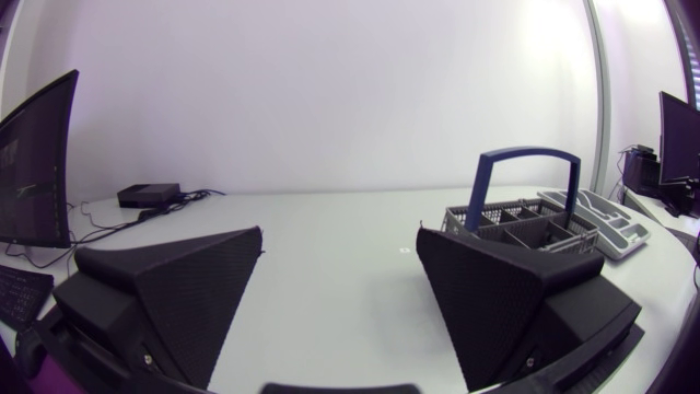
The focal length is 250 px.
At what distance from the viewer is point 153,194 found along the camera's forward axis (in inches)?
24.72

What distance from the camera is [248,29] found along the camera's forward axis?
2.189 ft

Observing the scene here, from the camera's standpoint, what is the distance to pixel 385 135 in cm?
77.8

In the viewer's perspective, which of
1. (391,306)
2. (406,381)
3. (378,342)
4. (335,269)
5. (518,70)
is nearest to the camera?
(406,381)

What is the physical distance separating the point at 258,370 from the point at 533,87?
3.938ft

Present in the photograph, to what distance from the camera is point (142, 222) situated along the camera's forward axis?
53.1cm

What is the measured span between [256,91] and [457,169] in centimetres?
73.4

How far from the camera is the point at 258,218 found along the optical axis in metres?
0.601

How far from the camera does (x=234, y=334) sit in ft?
0.790

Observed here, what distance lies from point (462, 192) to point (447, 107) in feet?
0.950

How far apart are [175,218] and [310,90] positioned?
55.3 cm

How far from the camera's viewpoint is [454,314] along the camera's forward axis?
70mm

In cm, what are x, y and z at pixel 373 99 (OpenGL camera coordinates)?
(10.6, 25.0, -74.8)

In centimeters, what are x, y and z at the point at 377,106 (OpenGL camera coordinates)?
(12.1, 22.7, -75.5)

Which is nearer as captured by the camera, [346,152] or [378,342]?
[378,342]

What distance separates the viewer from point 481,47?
70.8 centimetres

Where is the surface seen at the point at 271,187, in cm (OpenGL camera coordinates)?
(-22.5, -3.1, -80.1)

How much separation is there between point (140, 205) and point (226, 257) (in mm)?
839

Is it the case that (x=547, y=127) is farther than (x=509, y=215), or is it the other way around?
(x=547, y=127)

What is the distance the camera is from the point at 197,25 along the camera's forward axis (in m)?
0.646

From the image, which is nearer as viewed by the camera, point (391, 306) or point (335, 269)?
point (391, 306)

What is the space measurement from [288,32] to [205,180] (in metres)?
0.573

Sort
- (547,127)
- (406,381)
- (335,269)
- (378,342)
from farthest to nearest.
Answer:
(547,127), (335,269), (378,342), (406,381)
